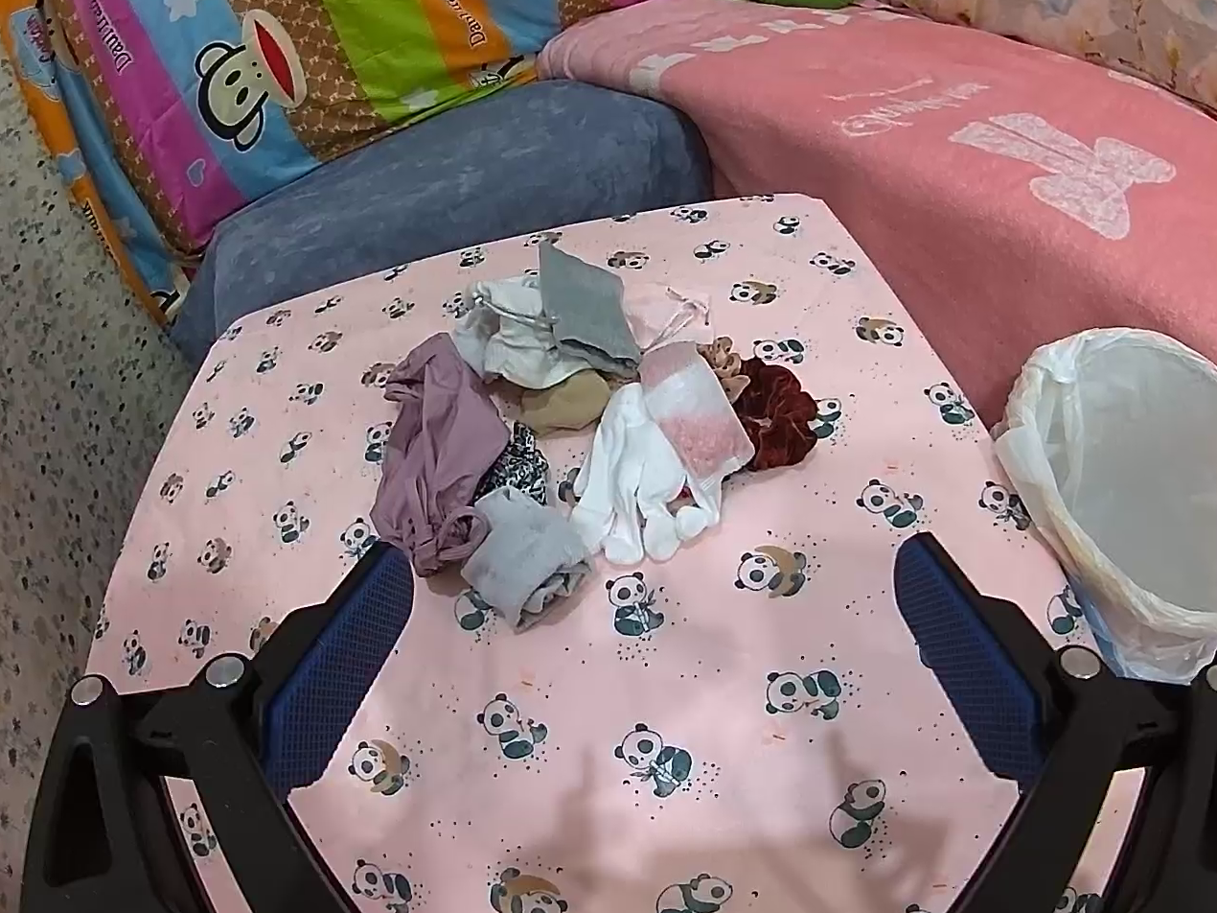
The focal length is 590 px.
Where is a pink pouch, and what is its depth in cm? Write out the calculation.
Position in the image: (700, 416)
Endpoints: (660, 428), (725, 394)
Size in pixels = sqrt((725 - 660)**2 + (428 - 394)**2) = 73 px
Real size ~ 3.8 cm
Distance from the camera = focal length * real size / size in pixels = 590 * 3.8 / 73 = 30.7 cm
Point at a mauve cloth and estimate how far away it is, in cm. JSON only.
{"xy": [436, 455], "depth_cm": 32.3}
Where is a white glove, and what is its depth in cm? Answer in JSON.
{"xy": [642, 483], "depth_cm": 30.2}
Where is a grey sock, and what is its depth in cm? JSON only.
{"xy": [527, 560], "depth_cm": 26.4}
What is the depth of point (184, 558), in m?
0.325
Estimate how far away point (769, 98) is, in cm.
65.2
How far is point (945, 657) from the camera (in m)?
0.085
